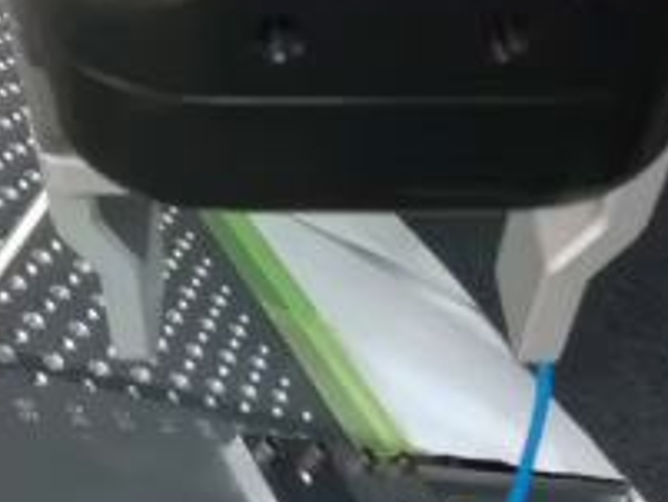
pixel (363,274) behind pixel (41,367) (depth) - 31.8 cm
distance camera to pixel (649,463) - 70.7 cm
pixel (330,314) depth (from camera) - 54.5 cm
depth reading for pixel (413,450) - 47.8 cm
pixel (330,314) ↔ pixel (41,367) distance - 23.9 cm
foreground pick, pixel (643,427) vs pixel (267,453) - pixel (267,453)
